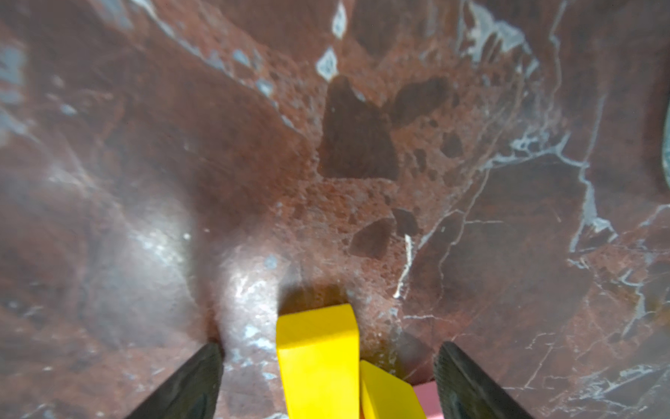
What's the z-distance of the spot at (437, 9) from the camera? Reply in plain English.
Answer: Relative to the camera, the spot at (437, 9) sits at a depth of 0.067 meters.
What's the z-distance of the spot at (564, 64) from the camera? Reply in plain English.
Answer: Relative to the camera, the spot at (564, 64) sits at a depth of 0.079 meters.
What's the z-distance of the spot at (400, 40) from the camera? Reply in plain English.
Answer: Relative to the camera, the spot at (400, 40) sits at a depth of 0.068 meters.
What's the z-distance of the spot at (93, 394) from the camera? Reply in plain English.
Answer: Relative to the camera, the spot at (93, 394) sits at a depth of 0.092 meters.
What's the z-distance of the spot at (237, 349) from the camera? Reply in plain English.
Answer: Relative to the camera, the spot at (237, 349) sits at a depth of 0.098 meters.
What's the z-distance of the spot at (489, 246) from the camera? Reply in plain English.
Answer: Relative to the camera, the spot at (489, 246) sits at a depth of 0.102 meters.
